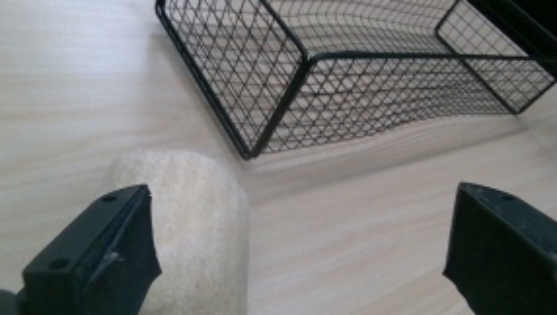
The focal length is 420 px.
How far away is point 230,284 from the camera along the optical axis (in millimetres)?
131

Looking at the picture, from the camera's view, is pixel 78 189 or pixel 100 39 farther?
pixel 100 39

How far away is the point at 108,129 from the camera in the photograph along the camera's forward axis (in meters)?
0.225

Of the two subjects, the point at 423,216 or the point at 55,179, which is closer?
the point at 55,179

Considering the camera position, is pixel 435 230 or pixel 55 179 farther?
pixel 435 230

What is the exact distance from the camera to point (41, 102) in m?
0.218

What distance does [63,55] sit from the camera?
246 mm

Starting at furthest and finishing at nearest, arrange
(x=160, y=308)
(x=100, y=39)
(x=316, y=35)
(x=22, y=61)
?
1. (x=316, y=35)
2. (x=100, y=39)
3. (x=22, y=61)
4. (x=160, y=308)

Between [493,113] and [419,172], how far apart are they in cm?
18.9

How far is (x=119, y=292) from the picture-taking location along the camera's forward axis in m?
0.076

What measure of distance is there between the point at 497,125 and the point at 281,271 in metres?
0.336

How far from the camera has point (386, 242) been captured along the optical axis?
260 mm

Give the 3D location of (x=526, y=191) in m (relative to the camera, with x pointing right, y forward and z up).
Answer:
(0.219, 0.379, -0.031)

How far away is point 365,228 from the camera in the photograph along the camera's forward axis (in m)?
0.260

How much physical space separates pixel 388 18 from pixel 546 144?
221 mm

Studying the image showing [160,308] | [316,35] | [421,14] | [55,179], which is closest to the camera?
[160,308]

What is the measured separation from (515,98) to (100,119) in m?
0.472

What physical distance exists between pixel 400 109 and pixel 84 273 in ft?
1.119

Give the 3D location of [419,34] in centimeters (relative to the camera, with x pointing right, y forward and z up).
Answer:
(16.6, 51.5, 14.5)

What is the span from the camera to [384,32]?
47.1 cm

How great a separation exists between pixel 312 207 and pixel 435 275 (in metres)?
0.087

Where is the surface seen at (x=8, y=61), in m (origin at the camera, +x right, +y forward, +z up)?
(-0.147, 0.227, 0.052)

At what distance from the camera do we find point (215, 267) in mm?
129
